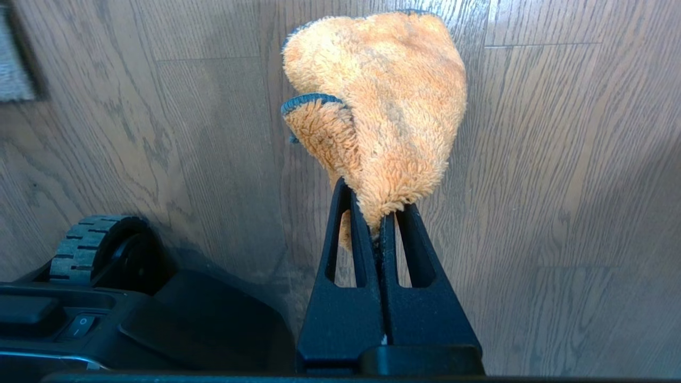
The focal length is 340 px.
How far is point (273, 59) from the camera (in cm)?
38.3
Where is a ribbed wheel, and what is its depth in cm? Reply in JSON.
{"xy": [86, 250], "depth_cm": 40.0}
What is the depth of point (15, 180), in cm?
47.9
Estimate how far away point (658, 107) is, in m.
0.39
